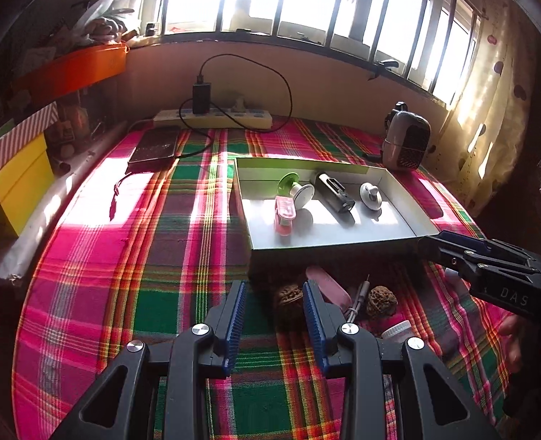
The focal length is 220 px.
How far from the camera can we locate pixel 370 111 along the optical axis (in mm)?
567

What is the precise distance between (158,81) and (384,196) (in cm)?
56.8

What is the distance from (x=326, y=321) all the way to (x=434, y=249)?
0.391 ft

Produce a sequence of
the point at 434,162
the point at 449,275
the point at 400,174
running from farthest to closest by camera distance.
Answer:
the point at 434,162
the point at 400,174
the point at 449,275

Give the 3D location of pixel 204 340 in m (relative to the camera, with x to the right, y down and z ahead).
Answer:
(-0.024, 0.043, 0.070)

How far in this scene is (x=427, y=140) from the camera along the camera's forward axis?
1.228 feet

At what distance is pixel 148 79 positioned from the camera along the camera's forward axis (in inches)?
16.32

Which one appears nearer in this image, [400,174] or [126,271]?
[126,271]

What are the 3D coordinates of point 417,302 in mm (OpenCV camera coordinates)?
(158, 86, 187)

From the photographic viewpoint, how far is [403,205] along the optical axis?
28.9 centimetres

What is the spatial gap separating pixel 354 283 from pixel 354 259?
2.3 cm

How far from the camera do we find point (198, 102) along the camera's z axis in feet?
1.330

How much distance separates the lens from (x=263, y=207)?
0.254 metres

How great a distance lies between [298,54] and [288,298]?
55.8 cm

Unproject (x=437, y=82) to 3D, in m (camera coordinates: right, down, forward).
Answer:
(0.586, -0.500, 0.502)

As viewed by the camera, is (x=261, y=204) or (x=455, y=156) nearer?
(x=261, y=204)

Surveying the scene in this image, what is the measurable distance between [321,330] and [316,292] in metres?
0.028

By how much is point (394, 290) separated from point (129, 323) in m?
0.248

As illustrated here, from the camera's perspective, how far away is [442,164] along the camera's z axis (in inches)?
25.81

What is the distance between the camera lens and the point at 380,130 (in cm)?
61.3

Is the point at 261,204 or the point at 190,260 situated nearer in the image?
the point at 190,260

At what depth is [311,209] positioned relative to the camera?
0.266m

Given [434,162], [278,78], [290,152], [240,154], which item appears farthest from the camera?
[434,162]
